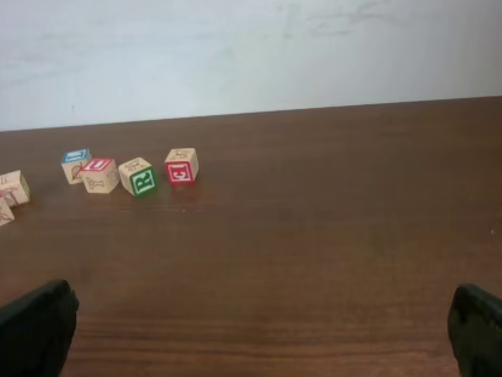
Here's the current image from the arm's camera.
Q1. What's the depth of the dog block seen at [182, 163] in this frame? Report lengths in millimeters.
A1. 454

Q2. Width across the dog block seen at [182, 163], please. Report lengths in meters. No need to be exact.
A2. 0.04

